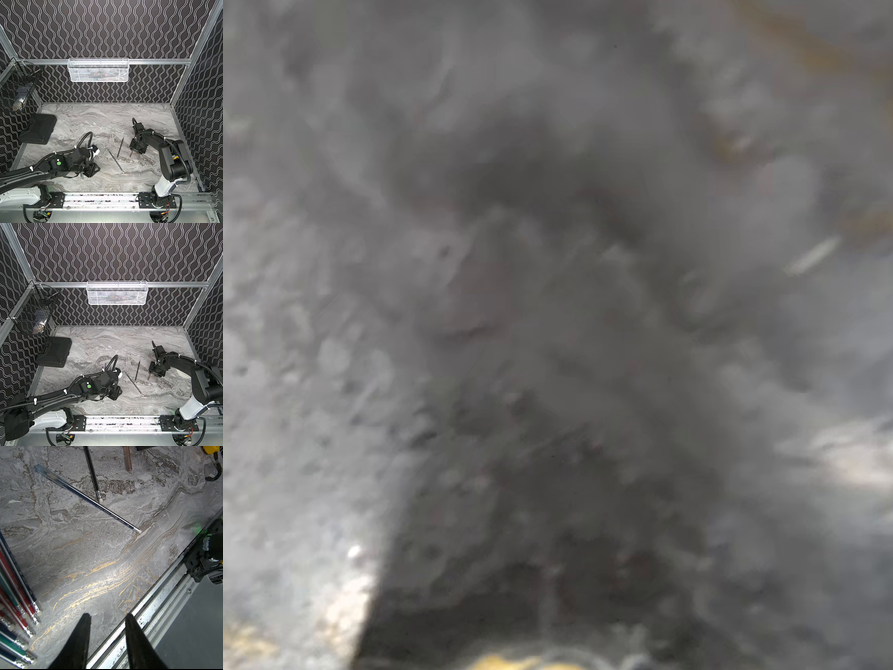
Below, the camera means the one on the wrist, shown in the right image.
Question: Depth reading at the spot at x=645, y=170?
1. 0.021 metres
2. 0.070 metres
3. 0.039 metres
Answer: 2

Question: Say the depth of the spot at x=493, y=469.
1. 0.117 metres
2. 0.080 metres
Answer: 2

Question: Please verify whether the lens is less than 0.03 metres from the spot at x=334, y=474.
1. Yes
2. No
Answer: 2

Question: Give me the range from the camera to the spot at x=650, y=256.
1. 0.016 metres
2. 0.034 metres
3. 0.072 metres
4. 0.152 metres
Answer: 3

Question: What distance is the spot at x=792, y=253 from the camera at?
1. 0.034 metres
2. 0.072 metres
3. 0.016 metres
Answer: 2

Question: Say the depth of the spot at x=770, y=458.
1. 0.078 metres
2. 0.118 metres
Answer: 1

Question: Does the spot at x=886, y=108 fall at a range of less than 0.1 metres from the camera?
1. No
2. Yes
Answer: 2

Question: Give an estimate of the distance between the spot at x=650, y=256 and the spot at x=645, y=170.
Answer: 0.008 metres.

